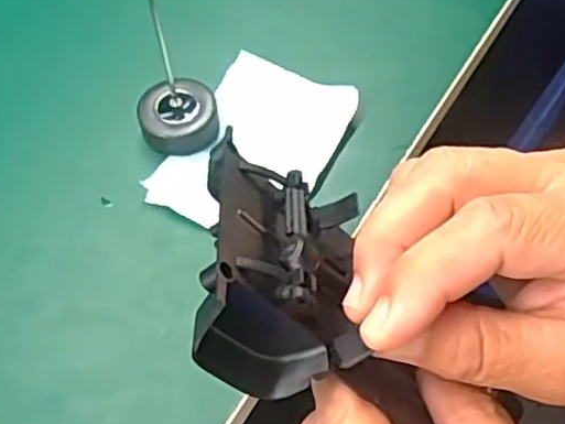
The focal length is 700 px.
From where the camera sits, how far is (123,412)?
0.267 m

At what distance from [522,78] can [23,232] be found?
3.390 feet

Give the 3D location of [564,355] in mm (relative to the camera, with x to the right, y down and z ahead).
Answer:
(78, 40, 189)

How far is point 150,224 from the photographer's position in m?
0.319

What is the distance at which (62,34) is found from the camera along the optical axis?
39.3 cm

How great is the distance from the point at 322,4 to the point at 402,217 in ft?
0.794

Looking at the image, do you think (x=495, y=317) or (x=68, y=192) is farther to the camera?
(x=68, y=192)

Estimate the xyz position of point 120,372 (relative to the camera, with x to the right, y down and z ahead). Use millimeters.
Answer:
(-65, 65, 276)

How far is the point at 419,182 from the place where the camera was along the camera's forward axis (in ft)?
0.631

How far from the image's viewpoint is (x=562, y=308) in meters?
0.195

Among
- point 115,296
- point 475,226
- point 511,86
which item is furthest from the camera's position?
point 511,86

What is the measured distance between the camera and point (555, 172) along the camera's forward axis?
0.196 m

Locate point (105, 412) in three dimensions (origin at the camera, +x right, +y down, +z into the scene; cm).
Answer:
(-6.9, 7.8, 26.7)

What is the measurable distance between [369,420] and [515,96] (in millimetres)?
1095

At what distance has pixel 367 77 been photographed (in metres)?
0.369

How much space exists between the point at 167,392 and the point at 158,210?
8.9 cm

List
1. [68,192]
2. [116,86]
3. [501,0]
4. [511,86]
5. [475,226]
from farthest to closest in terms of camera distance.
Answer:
1. [511,86]
2. [501,0]
3. [116,86]
4. [68,192]
5. [475,226]

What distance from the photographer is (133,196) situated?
32.7 centimetres

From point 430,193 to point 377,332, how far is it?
40mm

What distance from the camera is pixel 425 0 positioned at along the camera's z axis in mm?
404

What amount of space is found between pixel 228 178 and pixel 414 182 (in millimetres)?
54

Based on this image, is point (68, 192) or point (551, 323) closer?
point (551, 323)
